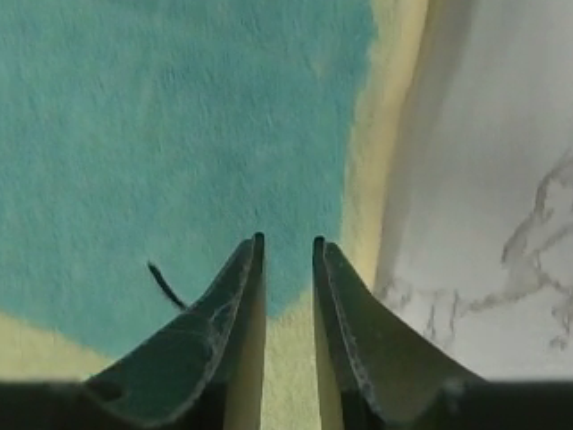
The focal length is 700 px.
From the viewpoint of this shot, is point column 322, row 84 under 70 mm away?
No.

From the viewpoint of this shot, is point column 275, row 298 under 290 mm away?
Yes.

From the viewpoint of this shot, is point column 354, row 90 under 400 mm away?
Yes.

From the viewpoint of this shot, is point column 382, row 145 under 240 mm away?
Yes.

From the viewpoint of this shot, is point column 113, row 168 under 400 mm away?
Yes.

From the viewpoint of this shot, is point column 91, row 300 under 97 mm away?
No.

